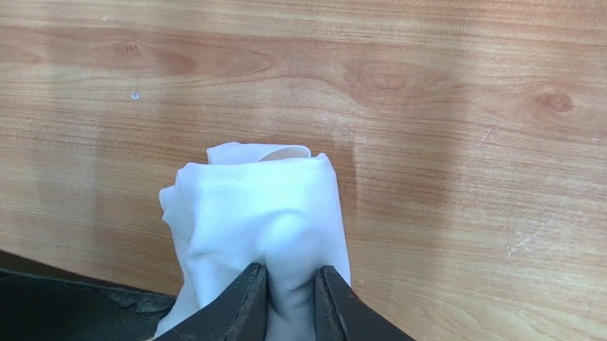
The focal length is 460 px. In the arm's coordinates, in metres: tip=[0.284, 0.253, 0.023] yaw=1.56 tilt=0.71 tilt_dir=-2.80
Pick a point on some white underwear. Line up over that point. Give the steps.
White underwear: at (261, 210)
Where the gripper would land: (286, 276)
Error right in the image: about -0.003 m
Error up in the image: about 0.024 m
Image right, in the arm's axes = (cos(yaw), sin(yaw)) = (cos(1.56), sin(1.56)) = (0.011, 1.000)
Image up, in the arm's axes = (-sin(yaw), cos(yaw)) = (-1.000, 0.011)
Move = error right * image right + error up * image up = -0.003 * (0.011, 1.000) + 0.024 * (-1.000, 0.011) = (-0.024, -0.003) m
Target = tip + move = (0.284, 0.253) + (-0.024, -0.003) = (0.260, 0.250) m
Length of the move = sqrt((-0.024)^2 + (-0.003)^2) = 0.024 m
Lined up before moving (within 0.02 m)? 0.024 >= 0.02, so no
